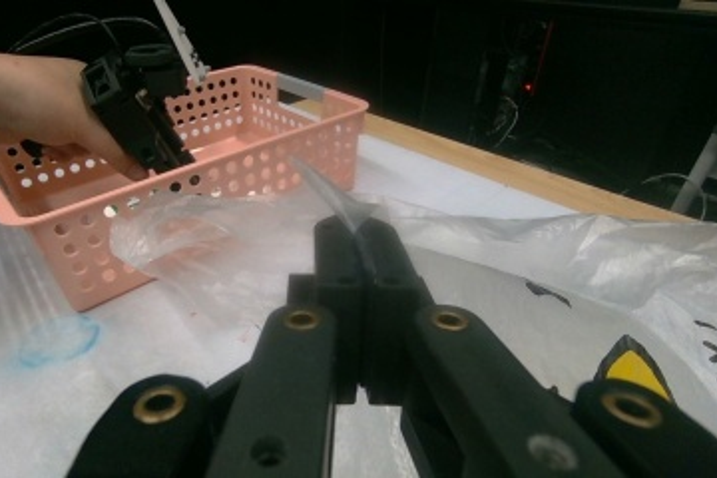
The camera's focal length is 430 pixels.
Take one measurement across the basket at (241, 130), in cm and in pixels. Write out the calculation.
Actual span ≈ 26.8 cm
Edges: (27, 229), (363, 122)
Span in pixels = √((363 - 27)² + (229 - 122)²) = 353 px
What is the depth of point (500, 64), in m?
1.75
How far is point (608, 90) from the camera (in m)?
1.53
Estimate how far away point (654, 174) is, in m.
1.44
